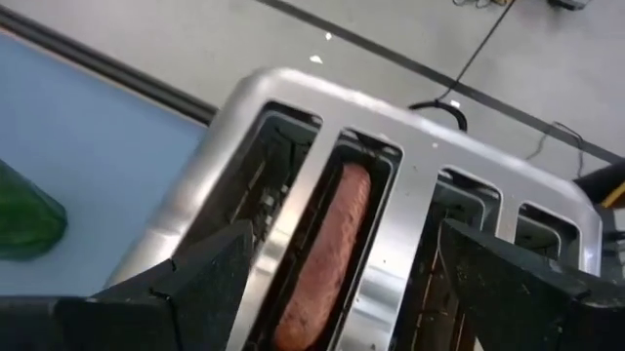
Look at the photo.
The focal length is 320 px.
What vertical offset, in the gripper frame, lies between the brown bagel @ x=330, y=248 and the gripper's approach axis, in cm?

2.7 centimeters down

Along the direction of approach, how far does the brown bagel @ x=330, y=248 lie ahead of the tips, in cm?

3.0 centimeters

